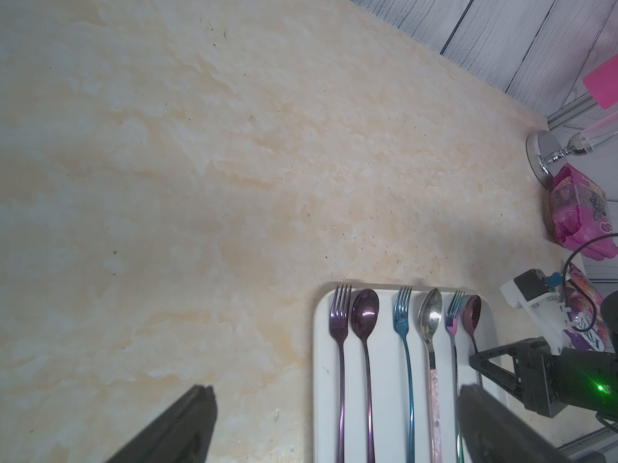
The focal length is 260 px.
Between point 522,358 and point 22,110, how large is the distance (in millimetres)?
528

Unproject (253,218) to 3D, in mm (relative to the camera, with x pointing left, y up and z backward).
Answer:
(59, 12, -285)

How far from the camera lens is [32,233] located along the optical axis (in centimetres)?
21.3

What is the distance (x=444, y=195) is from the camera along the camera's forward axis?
16.83 inches

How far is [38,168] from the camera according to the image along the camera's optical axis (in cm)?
22.5

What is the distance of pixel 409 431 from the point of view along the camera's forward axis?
0.285 m

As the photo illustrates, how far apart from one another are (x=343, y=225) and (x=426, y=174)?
0.642ft

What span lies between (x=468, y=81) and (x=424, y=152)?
0.278 m

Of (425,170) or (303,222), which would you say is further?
(425,170)

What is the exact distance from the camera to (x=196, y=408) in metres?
0.085

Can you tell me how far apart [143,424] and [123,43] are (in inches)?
13.19

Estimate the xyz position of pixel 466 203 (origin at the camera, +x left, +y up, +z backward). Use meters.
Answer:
(-0.279, 0.046, -0.446)

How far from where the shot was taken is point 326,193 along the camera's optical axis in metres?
0.330

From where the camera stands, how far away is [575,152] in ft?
1.815

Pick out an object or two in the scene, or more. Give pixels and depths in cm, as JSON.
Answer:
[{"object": "tray", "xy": [320, 361], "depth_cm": 26.6}]

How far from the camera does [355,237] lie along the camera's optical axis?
0.331 metres

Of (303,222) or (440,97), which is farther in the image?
(440,97)

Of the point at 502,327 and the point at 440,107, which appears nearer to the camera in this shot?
the point at 502,327
